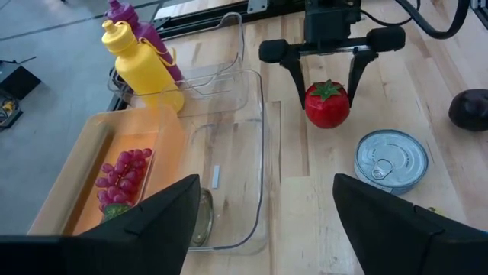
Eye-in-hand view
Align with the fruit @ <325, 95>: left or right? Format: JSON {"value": "right"}
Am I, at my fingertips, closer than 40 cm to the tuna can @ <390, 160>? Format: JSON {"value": true}
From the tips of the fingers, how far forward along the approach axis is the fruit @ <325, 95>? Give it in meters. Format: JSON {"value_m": 0.247}
